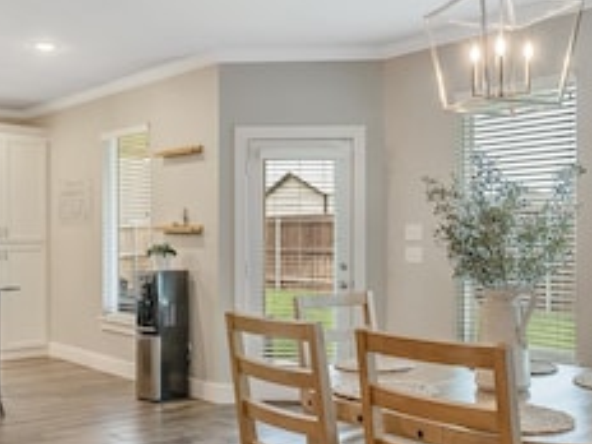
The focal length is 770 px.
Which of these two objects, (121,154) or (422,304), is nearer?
(422,304)

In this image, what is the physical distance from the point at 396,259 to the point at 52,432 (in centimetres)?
266

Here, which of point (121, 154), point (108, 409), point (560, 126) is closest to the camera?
point (560, 126)

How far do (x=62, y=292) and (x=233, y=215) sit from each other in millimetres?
2898

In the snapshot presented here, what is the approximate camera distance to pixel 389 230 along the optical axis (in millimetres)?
5711

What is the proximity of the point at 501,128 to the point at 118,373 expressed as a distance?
160 inches

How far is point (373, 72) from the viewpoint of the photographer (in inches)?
228

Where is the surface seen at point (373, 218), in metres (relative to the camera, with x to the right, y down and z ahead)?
(0.57, -0.02, 5.73)

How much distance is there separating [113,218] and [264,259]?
204cm

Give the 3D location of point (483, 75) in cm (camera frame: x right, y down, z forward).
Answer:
(68, -53, 282)

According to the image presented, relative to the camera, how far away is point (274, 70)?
5.88 meters

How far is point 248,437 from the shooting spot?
2.54 meters

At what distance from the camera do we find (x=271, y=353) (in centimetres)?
586

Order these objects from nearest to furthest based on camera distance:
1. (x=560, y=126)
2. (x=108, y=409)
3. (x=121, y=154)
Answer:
1. (x=560, y=126)
2. (x=108, y=409)
3. (x=121, y=154)

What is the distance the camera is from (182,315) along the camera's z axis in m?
6.05

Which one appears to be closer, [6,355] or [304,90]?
[304,90]

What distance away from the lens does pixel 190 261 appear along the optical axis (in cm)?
616

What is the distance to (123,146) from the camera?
7.15 meters

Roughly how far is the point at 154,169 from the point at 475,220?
4.36 meters

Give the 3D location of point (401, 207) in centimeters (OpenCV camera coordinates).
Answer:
(76, -9, 561)

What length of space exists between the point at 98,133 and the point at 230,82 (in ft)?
6.63

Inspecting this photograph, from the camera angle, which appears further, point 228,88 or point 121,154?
point 121,154

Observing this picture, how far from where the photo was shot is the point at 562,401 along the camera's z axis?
2452mm
